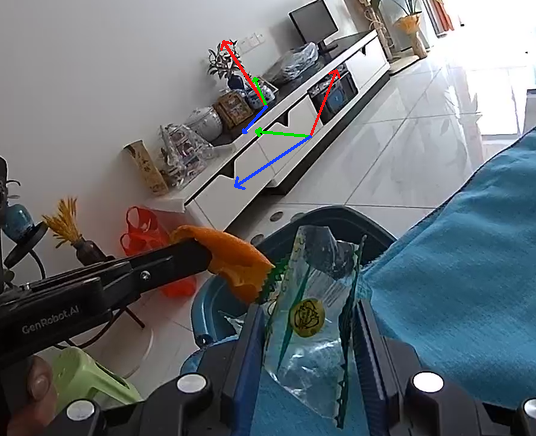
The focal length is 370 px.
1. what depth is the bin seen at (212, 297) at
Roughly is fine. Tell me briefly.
The depth is 0.3m.
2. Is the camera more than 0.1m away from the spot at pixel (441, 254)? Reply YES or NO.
YES
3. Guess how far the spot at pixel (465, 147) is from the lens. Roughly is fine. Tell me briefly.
That's 1.5m.
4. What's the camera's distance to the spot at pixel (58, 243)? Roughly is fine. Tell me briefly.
Depth: 1.4m.
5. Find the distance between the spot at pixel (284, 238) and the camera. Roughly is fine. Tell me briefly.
It's 0.4m away.
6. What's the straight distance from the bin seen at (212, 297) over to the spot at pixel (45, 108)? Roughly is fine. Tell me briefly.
Best guess: 1.5m.
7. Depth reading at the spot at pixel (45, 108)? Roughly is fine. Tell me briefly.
About 1.4m from the camera.
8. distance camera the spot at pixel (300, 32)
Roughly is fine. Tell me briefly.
It's roughly 2.3m from the lens.
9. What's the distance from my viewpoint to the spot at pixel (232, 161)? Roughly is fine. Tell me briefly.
1.7m from the camera.
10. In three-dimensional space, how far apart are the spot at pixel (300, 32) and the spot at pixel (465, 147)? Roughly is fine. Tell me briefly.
Straight line: 1.4m.
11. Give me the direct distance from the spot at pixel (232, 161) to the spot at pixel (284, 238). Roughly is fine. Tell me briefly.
That's roughly 1.3m.
